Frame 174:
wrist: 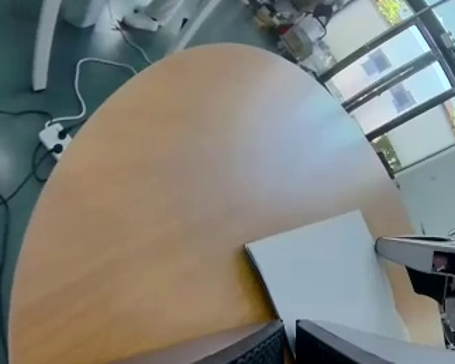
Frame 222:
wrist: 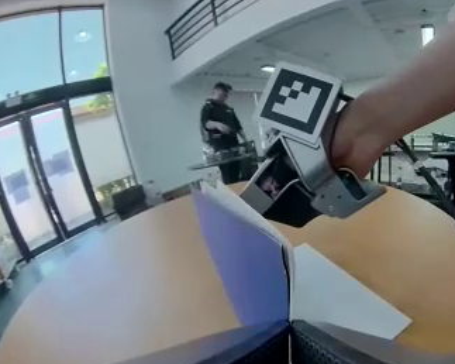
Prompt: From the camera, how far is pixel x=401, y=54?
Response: 3.36 m

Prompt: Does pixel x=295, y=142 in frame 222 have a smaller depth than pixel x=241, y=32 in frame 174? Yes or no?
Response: yes

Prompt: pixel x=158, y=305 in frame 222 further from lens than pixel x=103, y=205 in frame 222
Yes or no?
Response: no

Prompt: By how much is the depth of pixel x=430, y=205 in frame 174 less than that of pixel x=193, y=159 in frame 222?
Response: 2.02 m

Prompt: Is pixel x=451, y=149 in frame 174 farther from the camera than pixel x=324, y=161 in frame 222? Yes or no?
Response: yes

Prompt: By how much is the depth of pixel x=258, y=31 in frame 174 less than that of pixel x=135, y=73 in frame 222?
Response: 0.90 m

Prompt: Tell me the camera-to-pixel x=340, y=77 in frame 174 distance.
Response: 3.63 m

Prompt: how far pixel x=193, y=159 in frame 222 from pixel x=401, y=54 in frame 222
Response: 5.19 m

